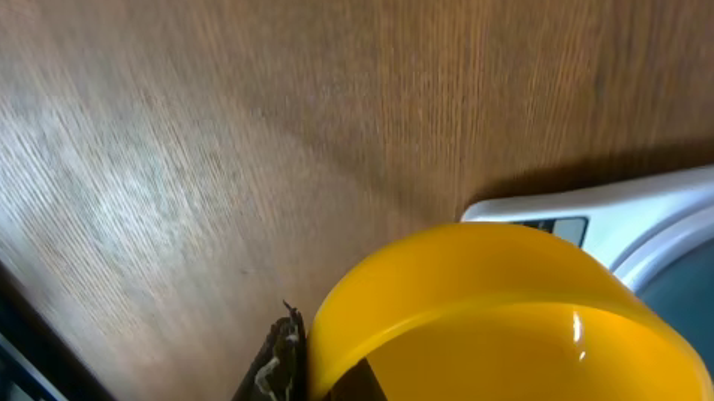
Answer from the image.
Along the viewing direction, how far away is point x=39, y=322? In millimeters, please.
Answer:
284 millimeters
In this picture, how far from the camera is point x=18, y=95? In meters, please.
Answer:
0.188 meters
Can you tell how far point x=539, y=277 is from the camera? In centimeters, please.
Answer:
7.7 centimeters
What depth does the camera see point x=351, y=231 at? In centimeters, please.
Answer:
27.0 centimeters
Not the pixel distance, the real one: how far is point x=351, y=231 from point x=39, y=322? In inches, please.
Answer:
7.8 inches
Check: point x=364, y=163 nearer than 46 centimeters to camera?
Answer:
yes
